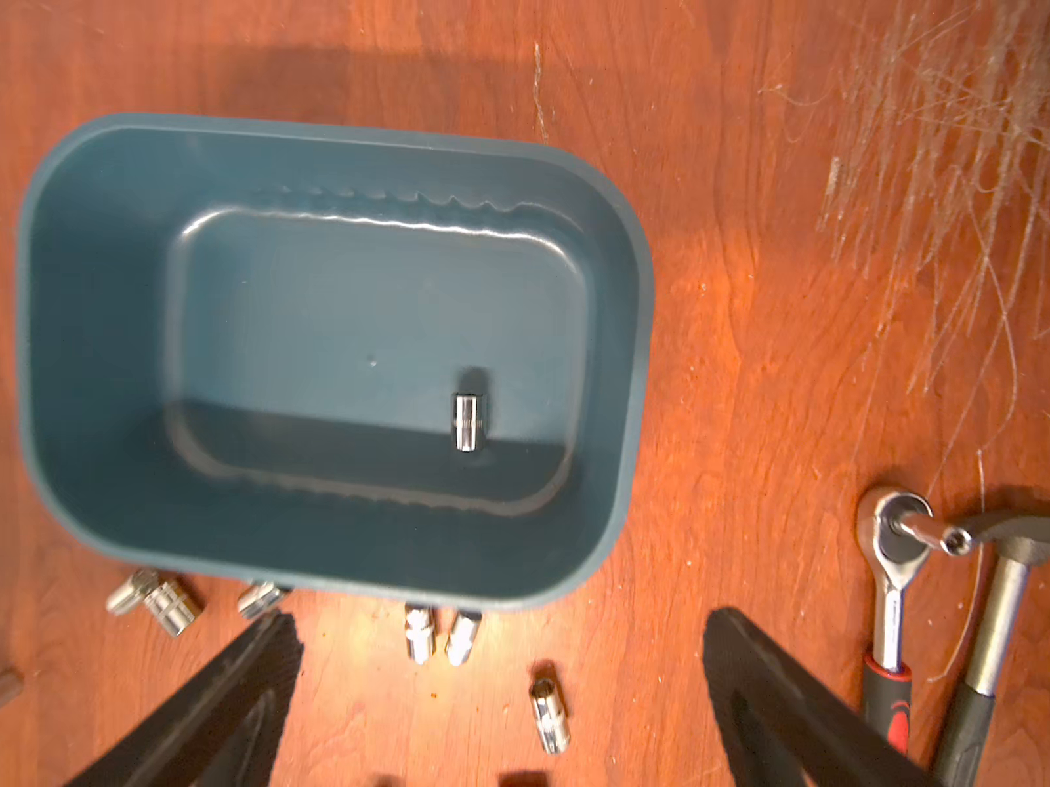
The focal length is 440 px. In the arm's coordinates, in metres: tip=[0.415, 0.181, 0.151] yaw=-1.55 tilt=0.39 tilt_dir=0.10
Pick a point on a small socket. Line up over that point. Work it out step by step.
Small socket: at (546, 700)
Where the gripper would land: (518, 472)
Error right in the image: about 0.016 m
Error up in the image: about -0.110 m
Image right, in the arm's axes = (cos(yaw), sin(yaw)) = (cos(-1.55), sin(-1.55)) = (0.021, -1.000)
Image up, in the arm's axes = (-sin(yaw), cos(yaw)) = (1.000, 0.021)
Move = error right * image right + error up * image up = 0.016 * (0.021, -1.000) + (-0.110) * (1.000, 0.021) = (-0.110, -0.018) m
New position = tip + move = (0.415, 0.181) + (-0.110, -0.018) = (0.305, 0.163) m
Length of the move = sqrt((-0.110)^2 + (-0.018)^2) = 0.111 m
Lined up to begin with (within 0.02 m)? 0.111 >= 0.02, so no
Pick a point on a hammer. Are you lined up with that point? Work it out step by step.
Hammer: at (1028, 534)
Where the gripper would land: (518, 472)
Error right in the image: about 0.239 m
Error up in the image: about -0.020 m
Image right, in the arm's axes = (cos(yaw), sin(yaw)) = (cos(-1.55), sin(-1.55)) = (0.021, -1.000)
Image up, in the arm's axes = (-sin(yaw), cos(yaw)) = (1.000, 0.021)
Move = error right * image right + error up * image up = 0.239 * (0.021, -1.000) + (-0.020) * (1.000, 0.021) = (-0.015, -0.239) m
New position = tip + move = (0.415, 0.181) + (-0.015, -0.239) = (0.400, -0.058) m
Length of the move = sqrt((-0.015)^2 + (-0.239)^2) = 0.239 m
Lined up (within 0.02 m)? 0.239 >= 0.02, so no
